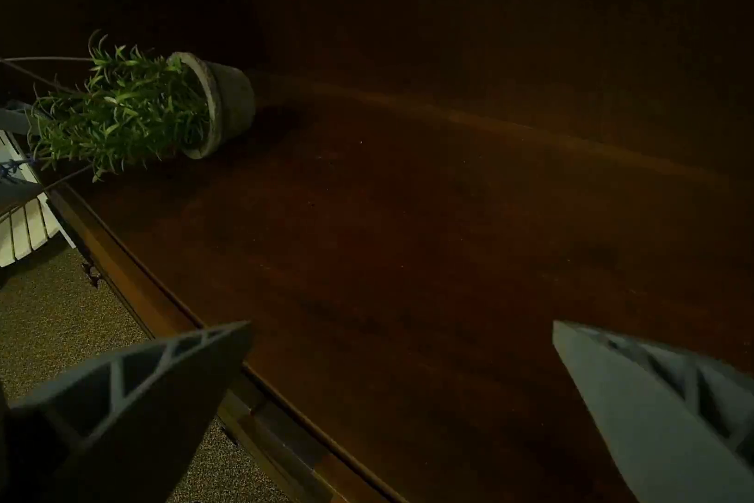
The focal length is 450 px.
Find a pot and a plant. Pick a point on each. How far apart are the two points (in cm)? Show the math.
Pot: pixel (227, 88), depth ≈ 41.3 cm
Plant: pixel (141, 107), depth ≈ 35.3 cm
Offset across the image ≈ 5.9 cm
Depth offset = 41.3 - 35.3 = 6.0 cm
Distance = √(offset across the image² + depth offset²) = √(5.9² + 6.0²) = 8.4 cm
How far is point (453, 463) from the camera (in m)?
0.18
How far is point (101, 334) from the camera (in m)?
1.30
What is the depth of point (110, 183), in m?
0.42
